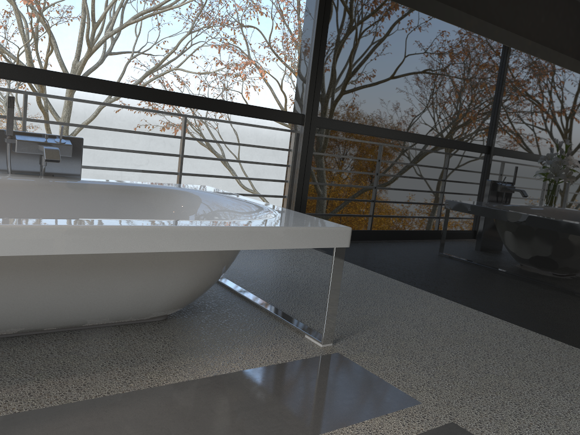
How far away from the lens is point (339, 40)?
3911 millimetres

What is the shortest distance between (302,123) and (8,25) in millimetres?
2687

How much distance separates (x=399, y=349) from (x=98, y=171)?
3585 millimetres

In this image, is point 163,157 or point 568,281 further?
point 163,157

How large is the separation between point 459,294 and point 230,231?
180 cm

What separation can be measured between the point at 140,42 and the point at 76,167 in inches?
108

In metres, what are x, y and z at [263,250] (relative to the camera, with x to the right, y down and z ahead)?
(-0.20, 0.29, 3.82)

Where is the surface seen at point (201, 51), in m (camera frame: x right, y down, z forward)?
(-0.94, -1.73, 5.38)

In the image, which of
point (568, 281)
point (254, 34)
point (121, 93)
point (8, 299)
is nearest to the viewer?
point (8, 299)

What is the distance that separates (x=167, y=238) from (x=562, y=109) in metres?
2.08

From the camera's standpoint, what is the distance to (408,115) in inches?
131

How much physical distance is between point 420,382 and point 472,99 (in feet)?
5.86

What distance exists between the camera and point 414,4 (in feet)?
10.9

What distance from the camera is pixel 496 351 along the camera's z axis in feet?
7.42

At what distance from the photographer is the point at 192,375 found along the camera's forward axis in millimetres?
1688

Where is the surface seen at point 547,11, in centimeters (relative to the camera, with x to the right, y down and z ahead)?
(133, -104, 260)

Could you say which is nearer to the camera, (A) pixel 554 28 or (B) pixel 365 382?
(B) pixel 365 382

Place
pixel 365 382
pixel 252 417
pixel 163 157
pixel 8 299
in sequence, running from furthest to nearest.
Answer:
1. pixel 163 157
2. pixel 365 382
3. pixel 8 299
4. pixel 252 417

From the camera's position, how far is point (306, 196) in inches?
166

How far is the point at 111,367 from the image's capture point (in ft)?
5.50

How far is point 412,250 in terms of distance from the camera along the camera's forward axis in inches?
129

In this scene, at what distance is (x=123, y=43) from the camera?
191 inches

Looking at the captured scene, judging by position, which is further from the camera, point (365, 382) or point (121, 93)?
point (121, 93)
